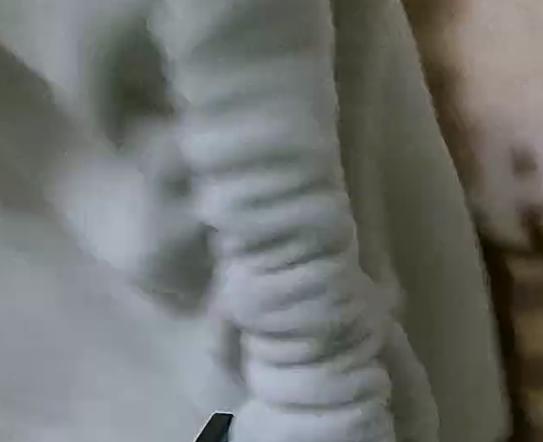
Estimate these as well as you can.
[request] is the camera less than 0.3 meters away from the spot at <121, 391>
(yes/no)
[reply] yes
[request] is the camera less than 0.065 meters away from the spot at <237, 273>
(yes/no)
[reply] no
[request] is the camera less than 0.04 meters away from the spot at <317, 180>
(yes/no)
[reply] no
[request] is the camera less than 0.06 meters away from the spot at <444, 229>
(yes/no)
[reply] no
